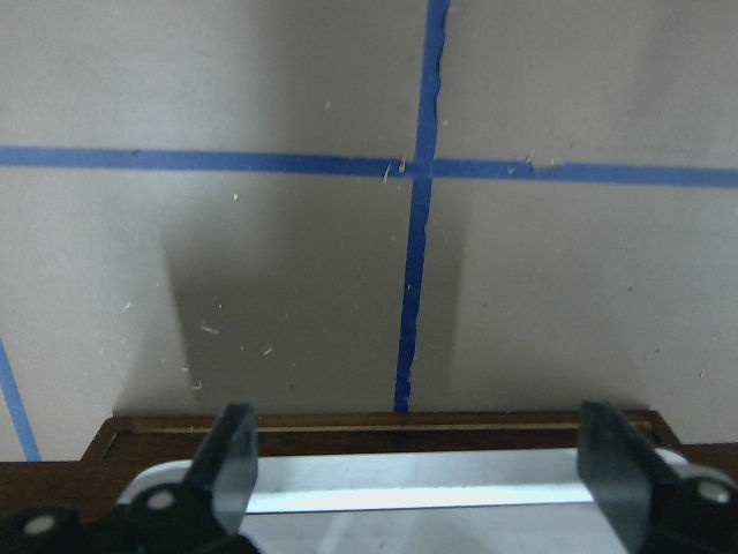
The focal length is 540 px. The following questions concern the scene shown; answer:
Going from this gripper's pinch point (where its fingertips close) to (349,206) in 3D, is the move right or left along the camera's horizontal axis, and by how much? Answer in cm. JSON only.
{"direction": "left", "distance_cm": 2.6}

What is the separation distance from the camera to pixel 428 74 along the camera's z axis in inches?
9.75

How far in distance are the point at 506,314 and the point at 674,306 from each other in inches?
3.82

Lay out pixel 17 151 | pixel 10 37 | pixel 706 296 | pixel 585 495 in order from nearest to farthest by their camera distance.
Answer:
pixel 585 495 < pixel 10 37 < pixel 17 151 < pixel 706 296

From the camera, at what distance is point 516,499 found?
0.657 feet

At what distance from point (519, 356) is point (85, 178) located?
25.5 cm

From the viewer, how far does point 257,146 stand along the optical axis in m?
0.261

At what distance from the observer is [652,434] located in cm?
32.5

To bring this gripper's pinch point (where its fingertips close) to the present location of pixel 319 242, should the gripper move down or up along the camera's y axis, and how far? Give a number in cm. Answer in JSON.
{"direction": "up", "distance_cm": 5.6}

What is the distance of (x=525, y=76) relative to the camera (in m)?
0.250

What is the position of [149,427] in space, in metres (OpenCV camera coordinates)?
(-0.137, 0.091, 0.323)

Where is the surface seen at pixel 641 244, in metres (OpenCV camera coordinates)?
(0.142, -0.017, 0.291)

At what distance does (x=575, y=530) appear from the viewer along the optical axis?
19.8 cm

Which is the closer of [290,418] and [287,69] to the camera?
[287,69]

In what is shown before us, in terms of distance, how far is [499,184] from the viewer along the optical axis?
0.896 ft

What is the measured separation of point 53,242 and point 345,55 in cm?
18.0

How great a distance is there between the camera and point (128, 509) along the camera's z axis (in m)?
0.096

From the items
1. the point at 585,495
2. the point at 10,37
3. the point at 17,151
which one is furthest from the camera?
the point at 17,151

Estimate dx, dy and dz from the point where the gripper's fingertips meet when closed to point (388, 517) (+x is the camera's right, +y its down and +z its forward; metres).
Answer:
(-0.008, 0.052, 0.042)

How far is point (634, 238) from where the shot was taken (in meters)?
0.289

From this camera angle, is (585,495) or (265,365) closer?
(585,495)

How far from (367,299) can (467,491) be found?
12.7cm

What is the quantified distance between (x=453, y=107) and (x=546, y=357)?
160mm

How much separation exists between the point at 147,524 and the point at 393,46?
0.214 meters

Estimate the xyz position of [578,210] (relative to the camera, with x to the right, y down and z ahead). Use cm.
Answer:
(10.4, -3.4, 28.1)

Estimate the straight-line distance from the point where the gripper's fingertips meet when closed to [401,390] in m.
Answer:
0.177

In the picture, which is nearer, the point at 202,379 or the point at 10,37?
the point at 10,37
